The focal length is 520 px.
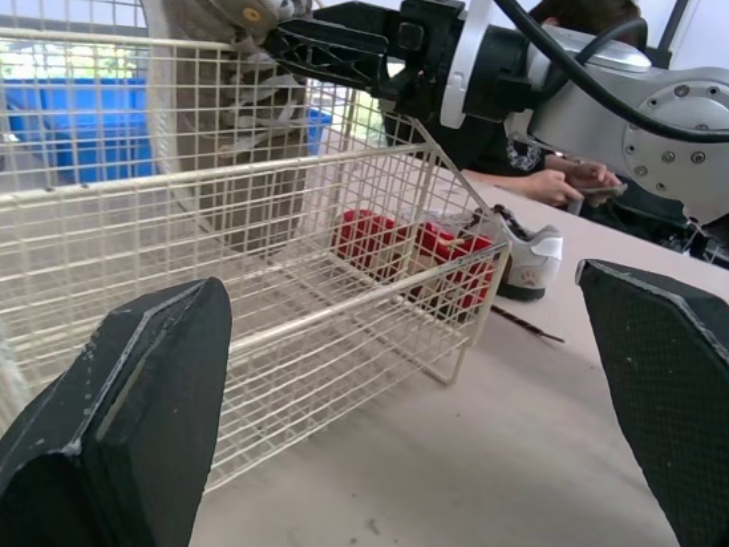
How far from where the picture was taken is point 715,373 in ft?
0.213

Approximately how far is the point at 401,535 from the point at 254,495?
0.067 meters

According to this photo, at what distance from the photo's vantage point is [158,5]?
0.884 feet

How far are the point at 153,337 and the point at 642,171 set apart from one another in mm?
239

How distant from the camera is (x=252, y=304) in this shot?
0.362 metres

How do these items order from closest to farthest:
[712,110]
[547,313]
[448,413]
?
[712,110]
[448,413]
[547,313]

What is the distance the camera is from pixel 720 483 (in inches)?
2.50

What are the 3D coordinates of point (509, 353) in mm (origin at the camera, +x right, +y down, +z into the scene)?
(102, 57, 376)

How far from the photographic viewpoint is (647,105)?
0.226 meters

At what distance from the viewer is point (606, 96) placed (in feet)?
0.696

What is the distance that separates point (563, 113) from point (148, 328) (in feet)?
0.753

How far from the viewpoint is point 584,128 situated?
0.245 meters

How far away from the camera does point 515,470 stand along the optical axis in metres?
0.279

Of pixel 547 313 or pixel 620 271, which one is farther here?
pixel 547 313

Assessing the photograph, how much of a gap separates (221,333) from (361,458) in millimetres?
195

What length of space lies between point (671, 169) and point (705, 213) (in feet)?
0.086

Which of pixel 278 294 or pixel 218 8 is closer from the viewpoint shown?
pixel 218 8

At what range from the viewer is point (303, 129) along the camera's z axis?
0.323m

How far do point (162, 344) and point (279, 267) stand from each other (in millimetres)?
347

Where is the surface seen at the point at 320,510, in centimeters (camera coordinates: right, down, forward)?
(-1.9, 10.5, 23.5)

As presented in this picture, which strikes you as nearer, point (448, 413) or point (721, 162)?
point (721, 162)

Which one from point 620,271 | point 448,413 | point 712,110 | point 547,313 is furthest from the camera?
point 547,313

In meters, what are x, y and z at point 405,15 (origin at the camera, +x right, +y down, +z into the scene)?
(0.020, -0.125, 0.251)
